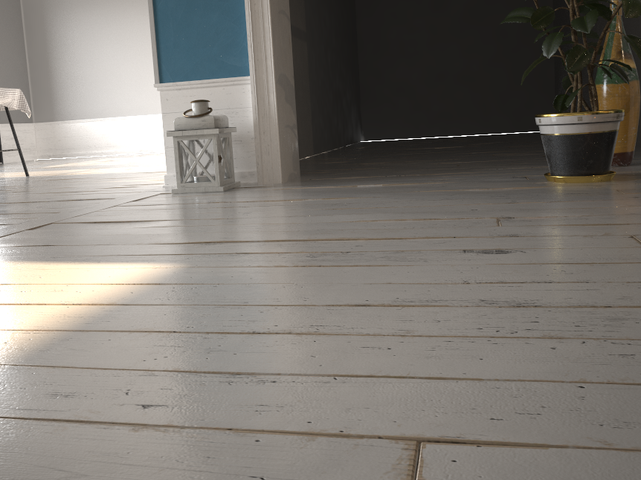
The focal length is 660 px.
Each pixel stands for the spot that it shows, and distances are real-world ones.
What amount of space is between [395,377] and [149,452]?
0.32 m

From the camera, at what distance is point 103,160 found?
8.57 meters

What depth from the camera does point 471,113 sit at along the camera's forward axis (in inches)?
358

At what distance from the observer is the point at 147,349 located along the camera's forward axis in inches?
39.4

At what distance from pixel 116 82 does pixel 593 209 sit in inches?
366

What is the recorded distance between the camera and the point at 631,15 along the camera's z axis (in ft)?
7.91

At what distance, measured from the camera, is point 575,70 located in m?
2.67

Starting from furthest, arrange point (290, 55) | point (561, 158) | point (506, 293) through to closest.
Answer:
point (290, 55), point (561, 158), point (506, 293)

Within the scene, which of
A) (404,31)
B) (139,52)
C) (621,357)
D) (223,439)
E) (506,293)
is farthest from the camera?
(139,52)

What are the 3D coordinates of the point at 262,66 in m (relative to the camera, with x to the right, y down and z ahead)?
(-0.31, -0.94, 3.48)

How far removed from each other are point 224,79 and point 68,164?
16.4 ft

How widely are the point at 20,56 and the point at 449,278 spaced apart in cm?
1063

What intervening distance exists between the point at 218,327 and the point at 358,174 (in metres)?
2.90

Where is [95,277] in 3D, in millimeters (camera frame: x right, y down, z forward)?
(-519, 86, 1514)

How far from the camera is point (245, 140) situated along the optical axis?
3616mm

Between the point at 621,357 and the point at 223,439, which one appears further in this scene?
the point at 621,357

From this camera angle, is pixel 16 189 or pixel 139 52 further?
pixel 139 52

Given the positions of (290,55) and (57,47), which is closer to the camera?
(290,55)

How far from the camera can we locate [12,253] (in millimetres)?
1916

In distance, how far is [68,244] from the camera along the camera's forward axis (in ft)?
6.57

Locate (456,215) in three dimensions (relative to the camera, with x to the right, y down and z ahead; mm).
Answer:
(427, -77, 2082)

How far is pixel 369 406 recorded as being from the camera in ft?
2.51

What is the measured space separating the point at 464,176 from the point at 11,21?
30.2 feet
